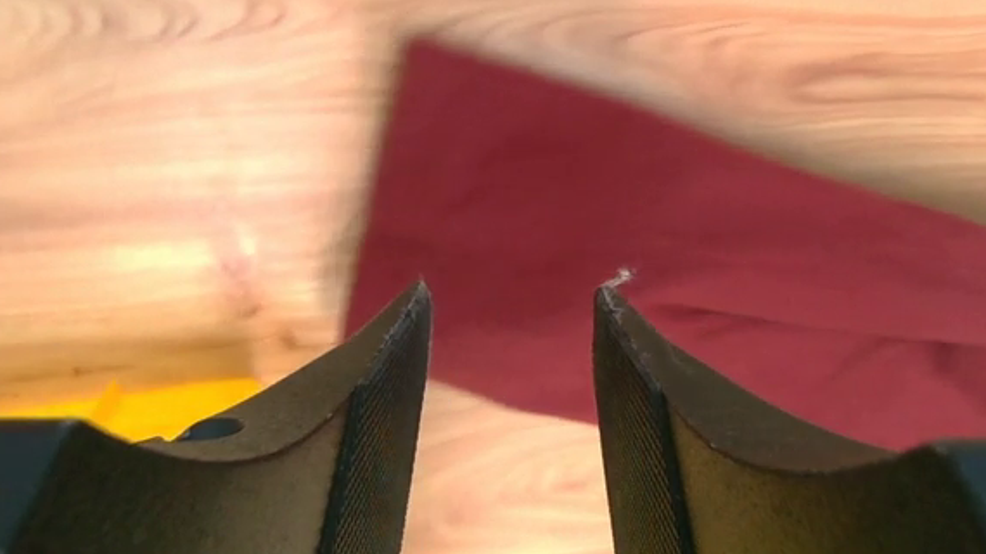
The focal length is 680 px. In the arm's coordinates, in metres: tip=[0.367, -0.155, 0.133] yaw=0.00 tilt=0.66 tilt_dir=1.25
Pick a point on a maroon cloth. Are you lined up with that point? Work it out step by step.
Maroon cloth: pixel (889, 321)
Spot straight below the gripper: (441, 189)
Offset right in the image ≈ 0.207 m
Offset up in the image ≈ -0.070 m
Image right, in the arm's axes = (cos(yaw), sin(yaw)) = (cos(0.00), sin(0.00)) = (1.000, 0.000)
Image up, in the arm's axes = (-sin(yaw), cos(yaw)) = (0.000, 1.000)
Move = offset right × image right + offset up × image up = 0.207 × (1.000, 0.000) + (-0.070) × (0.000, 1.000) = (0.207, -0.070) m
New position = tip + move = (0.367, -0.155) + (0.207, -0.070) = (0.574, -0.225) m
Length of the move = √(0.207² + (-0.070)²) = 0.219 m
Lined up (within 0.02 m)? 0.219 ≥ 0.02, so no
